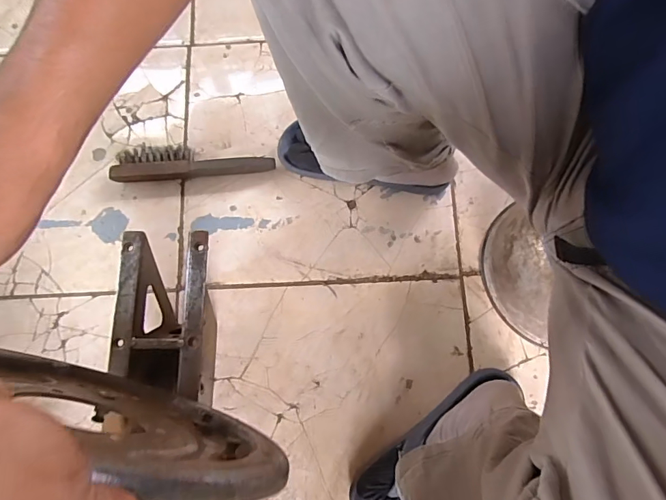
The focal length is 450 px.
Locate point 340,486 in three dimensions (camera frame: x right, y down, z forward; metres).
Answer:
(0.010, 0.306, 0.579)

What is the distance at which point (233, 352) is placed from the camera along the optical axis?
2.032ft

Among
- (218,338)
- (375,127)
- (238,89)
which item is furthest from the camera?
(238,89)

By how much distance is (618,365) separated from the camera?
0.275 metres

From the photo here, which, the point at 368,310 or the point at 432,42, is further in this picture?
the point at 368,310

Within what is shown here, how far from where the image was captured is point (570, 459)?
9.74 inches

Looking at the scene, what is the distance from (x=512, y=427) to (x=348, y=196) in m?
0.394

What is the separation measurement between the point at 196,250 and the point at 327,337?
220 millimetres

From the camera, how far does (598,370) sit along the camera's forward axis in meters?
0.279

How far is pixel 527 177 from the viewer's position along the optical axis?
1.307 feet

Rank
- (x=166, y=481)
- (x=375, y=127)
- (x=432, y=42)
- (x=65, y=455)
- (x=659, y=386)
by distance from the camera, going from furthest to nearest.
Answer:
(x=375, y=127)
(x=432, y=42)
(x=659, y=386)
(x=166, y=481)
(x=65, y=455)

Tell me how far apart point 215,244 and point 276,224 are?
0.093 m

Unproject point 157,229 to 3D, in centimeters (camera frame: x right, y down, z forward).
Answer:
(-25.9, -3.1, 66.2)

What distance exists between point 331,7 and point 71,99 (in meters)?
0.146

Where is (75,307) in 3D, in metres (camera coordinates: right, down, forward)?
(-0.367, 0.081, 0.638)

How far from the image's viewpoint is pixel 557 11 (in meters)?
0.288

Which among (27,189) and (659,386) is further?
(659,386)

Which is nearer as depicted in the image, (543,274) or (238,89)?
(543,274)

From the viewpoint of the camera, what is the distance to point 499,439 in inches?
14.17

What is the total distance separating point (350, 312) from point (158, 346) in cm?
25.8

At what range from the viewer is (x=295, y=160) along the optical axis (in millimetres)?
655

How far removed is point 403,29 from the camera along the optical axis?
27.6cm

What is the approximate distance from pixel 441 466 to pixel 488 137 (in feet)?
0.971
